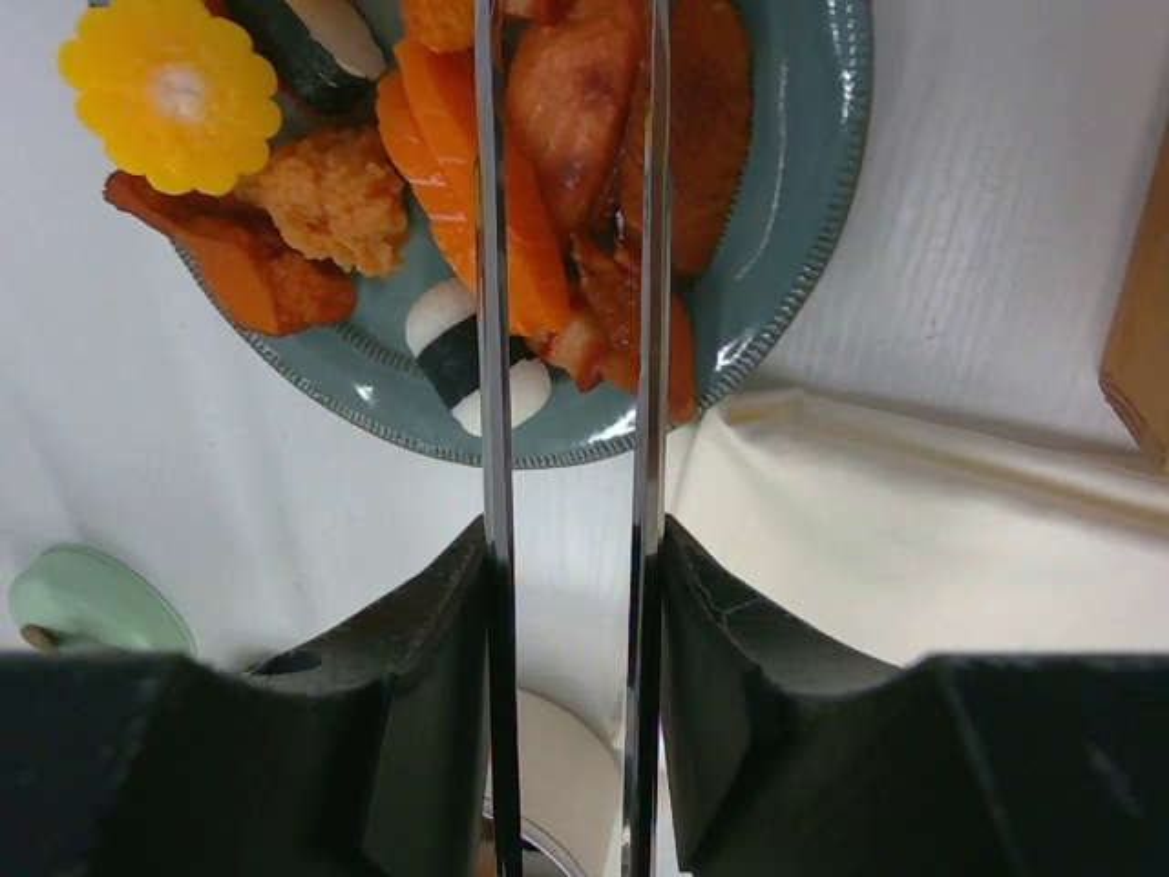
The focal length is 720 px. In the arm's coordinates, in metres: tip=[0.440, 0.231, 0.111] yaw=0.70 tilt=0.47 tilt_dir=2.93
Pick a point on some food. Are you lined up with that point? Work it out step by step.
Food: at (331, 190)
Going straight down, the gripper lands at: (639, 400)
Offset right in the picture ≈ -0.085 m
Offset up in the picture ≈ 0.053 m
Picture right, in the arm's axes = (cos(yaw), sin(yaw)) = (cos(0.70), sin(0.70)) = (0.765, 0.644)
Picture up, in the arm's axes = (-sin(yaw), cos(yaw)) = (-0.644, 0.765)
Move = offset right · picture right + offset up · picture up = -0.085 · (0.765, 0.644) + 0.053 · (-0.644, 0.765) = (-0.099, -0.014) m
Target = tip + move = (0.440, 0.231) + (-0.099, -0.014) = (0.341, 0.217) m
Length of the move = √((-0.099)² + (-0.014)²) = 0.100 m
Lined up (within 0.02 m)? 0.100 ≥ 0.02, so no
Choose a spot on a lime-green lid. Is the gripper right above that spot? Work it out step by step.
Lime-green lid: at (79, 594)
Going straight down, the gripper lands at: (639, 400)
Offset right in the picture ≈ -0.307 m
Offset up in the picture ≈ -0.172 m
Picture right, in the arm's axes = (cos(yaw), sin(yaw)) = (cos(0.70), sin(0.70)) = (0.765, 0.644)
Picture up, in the arm's axes = (-sin(yaw), cos(yaw)) = (-0.644, 0.765)
Move = offset right · picture right + offset up · picture up = -0.307 · (0.765, 0.644) + (-0.172) · (-0.644, 0.765) = (-0.124, -0.329) m
Target = tip + move = (0.440, 0.231) + (-0.124, -0.329) = (0.316, -0.098) m
Length of the move = √((-0.124)² + (-0.329)²) = 0.352 m
Lined up (within 0.02 m)? 0.352 ≥ 0.02, so no
